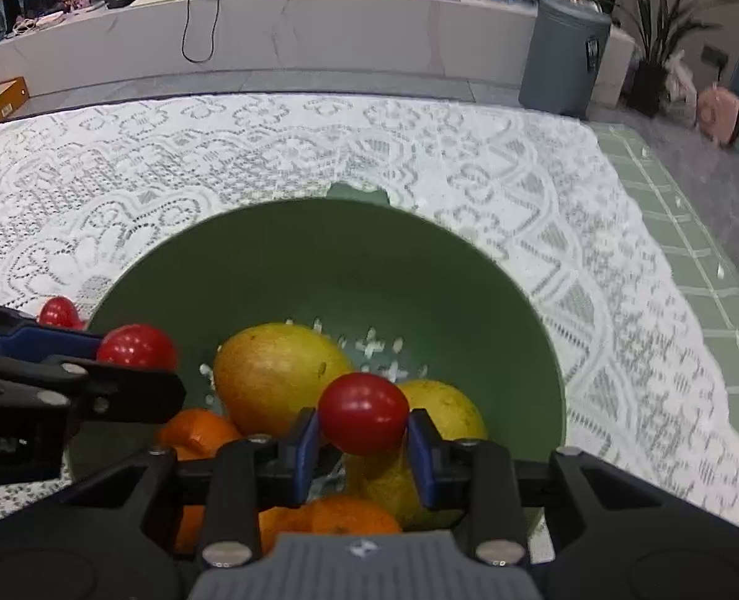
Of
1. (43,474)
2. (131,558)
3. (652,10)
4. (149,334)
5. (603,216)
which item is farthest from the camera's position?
(652,10)

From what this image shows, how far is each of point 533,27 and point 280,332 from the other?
1647mm

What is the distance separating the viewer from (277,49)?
1488 mm

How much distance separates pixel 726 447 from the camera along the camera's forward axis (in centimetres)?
23.0

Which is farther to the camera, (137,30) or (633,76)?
(633,76)

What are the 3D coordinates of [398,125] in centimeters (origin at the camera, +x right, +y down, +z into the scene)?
(3.0, -17.9, 45.6)

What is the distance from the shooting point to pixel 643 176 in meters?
0.44

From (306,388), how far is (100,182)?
1.090ft

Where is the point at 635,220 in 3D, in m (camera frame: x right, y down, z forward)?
(0.247, -0.075, 0.379)

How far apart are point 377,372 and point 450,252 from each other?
0.08 metres

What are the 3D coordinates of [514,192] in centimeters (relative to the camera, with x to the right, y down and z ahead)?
(12.7, -9.4, 38.8)

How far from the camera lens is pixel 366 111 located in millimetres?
473

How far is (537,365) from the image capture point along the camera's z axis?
18.3 centimetres

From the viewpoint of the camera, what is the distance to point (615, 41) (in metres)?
1.35

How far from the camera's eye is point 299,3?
135.9 centimetres

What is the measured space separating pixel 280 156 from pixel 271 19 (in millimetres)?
1341

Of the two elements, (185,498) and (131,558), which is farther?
(185,498)

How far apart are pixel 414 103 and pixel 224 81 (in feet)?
4.25

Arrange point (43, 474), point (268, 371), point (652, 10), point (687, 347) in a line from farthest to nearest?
point (652, 10), point (687, 347), point (268, 371), point (43, 474)

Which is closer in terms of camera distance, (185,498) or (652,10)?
(185,498)

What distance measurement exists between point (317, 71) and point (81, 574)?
175.5 cm

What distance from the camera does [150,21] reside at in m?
1.36

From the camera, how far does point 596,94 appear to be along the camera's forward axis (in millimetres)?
1526
